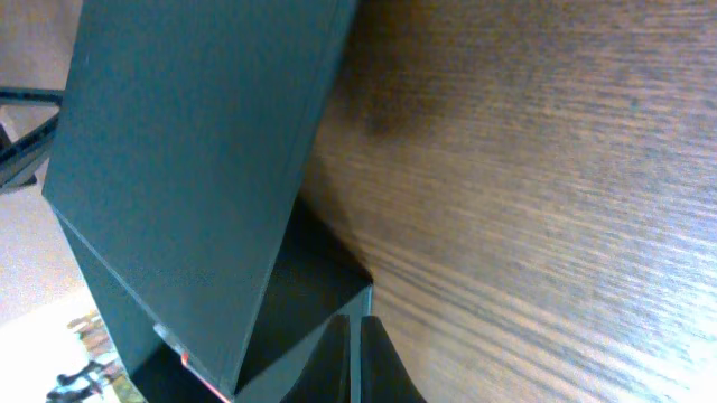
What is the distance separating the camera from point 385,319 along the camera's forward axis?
0.188 metres

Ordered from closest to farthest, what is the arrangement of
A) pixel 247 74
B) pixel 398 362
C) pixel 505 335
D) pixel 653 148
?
pixel 398 362 → pixel 653 148 → pixel 247 74 → pixel 505 335

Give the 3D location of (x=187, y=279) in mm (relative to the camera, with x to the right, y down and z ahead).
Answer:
(-63, 30, 136)

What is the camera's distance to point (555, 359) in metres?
0.133

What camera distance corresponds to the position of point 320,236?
0.647 ft

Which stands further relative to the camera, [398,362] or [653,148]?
[653,148]

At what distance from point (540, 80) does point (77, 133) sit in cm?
22.8

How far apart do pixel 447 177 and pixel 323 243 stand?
86 mm

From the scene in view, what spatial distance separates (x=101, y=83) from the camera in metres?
0.186

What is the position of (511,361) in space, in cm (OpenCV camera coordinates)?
(6.3, 6.5, 14.6)

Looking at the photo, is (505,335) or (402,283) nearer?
(505,335)

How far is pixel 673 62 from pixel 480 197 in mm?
62

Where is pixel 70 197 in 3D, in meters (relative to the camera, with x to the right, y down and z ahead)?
(-0.159, -0.002, 0.201)

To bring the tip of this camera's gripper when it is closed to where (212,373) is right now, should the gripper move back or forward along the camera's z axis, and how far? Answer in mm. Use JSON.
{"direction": "forward", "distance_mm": 32}

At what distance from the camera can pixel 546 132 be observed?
0.108m

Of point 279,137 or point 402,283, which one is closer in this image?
point 279,137

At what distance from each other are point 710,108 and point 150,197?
0.185m

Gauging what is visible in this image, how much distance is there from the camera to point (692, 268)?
0.316ft

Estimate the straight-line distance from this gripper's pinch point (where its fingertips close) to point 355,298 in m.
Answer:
0.078

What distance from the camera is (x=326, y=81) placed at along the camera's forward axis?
10.3 centimetres

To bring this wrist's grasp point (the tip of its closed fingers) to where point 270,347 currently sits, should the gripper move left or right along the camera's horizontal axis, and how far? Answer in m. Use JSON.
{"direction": "left", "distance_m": 0.032}

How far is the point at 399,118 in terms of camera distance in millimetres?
139

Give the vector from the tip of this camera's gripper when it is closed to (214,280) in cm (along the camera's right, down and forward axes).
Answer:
(-4.9, -0.7, 3.3)

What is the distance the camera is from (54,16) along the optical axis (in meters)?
0.343

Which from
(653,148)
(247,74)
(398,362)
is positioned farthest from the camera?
(247,74)

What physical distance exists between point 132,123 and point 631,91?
0.187m
